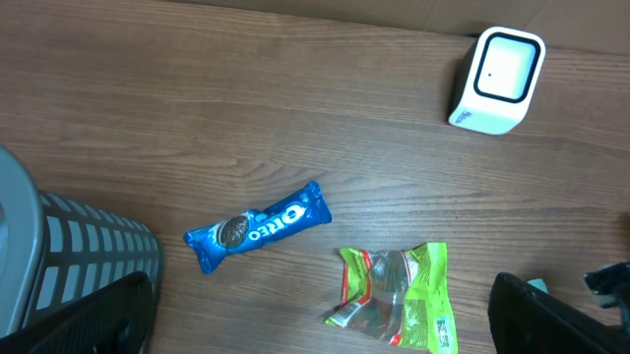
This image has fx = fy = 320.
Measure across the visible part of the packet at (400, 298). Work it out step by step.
Real span ≈ 14.2 cm
Endpoints: (342, 298), (448, 298)
Span in pixels = 448 - 342 = 106 px
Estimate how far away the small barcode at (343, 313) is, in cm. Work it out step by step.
Real span ≈ 3.4 cm
Endpoints: (336, 323), (354, 302)
Span in pixels = √((354 - 336)² + (323 - 302)²) = 28 px
Distance from the camera = focal length · real span / span in pixels = 320 · 3.4 / 28 = 38.9 cm
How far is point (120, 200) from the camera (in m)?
0.461
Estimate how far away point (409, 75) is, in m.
0.502
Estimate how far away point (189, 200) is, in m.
0.461
